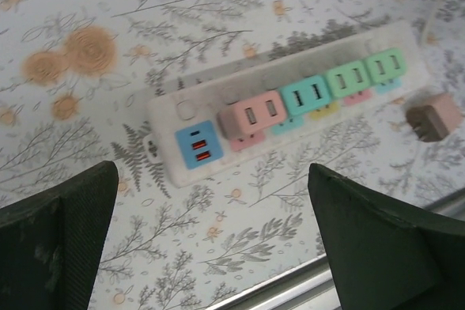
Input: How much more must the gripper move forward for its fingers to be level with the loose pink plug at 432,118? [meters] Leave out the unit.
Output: 0.147
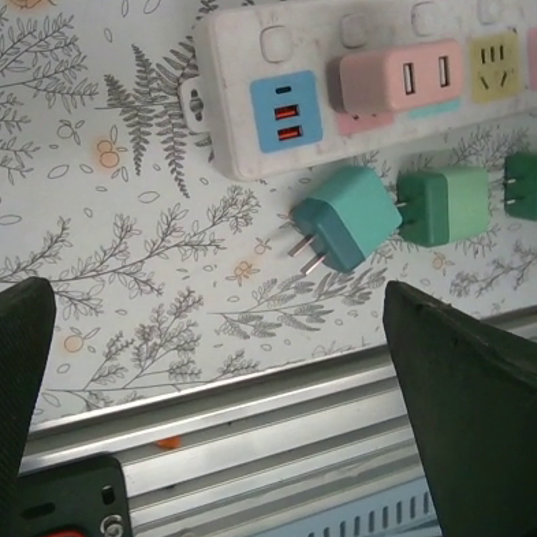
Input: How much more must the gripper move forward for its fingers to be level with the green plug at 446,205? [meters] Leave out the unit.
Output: 0.118
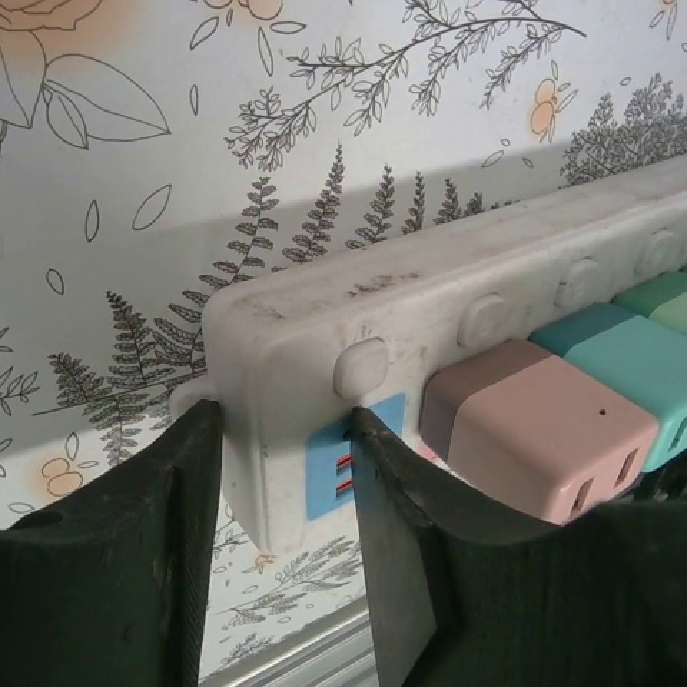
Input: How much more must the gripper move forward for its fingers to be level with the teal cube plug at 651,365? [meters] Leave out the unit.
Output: 0.019
